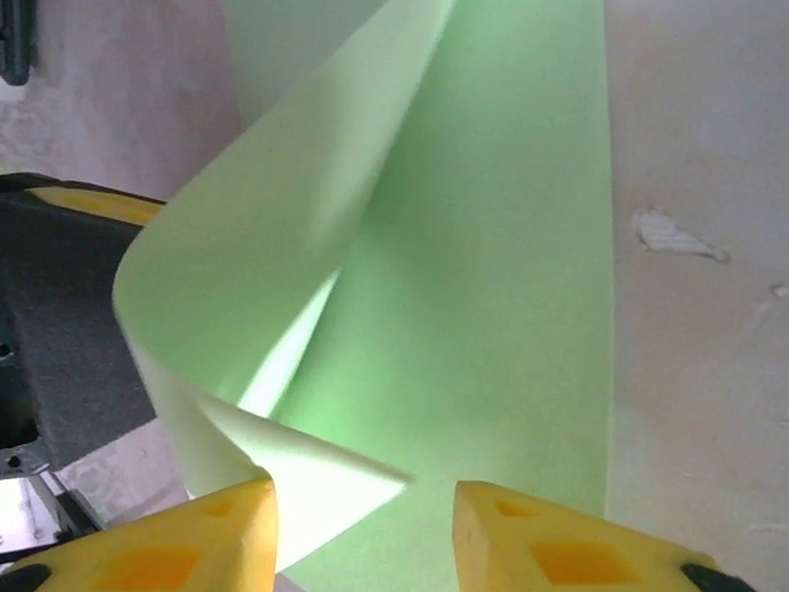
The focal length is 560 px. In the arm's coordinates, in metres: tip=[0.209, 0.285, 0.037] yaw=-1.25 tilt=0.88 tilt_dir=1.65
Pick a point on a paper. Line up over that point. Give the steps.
Paper: pixel (430, 174)
Spot straight below the gripper: (472, 451)
Error right in the image: about -0.013 m
Error up in the image: about 0.054 m
Image right, in the arm's axes = (cos(yaw), sin(yaw)) = (cos(-1.25), sin(-1.25)) = (0.315, -0.949)
Image up, in the arm's axes = (-sin(yaw), cos(yaw)) = (0.949, 0.315)
Move = error right * image right + error up * image up = -0.013 * (0.315, -0.949) + 0.054 * (0.949, 0.315) = (0.047, 0.029) m
Target = tip + move = (0.209, 0.285) + (0.047, 0.029) = (0.256, 0.314) m
Length of the move = sqrt(0.047^2 + 0.029^2) = 0.055 m
Lined up already (within 0.02 m)? 0.055 >= 0.02, so no
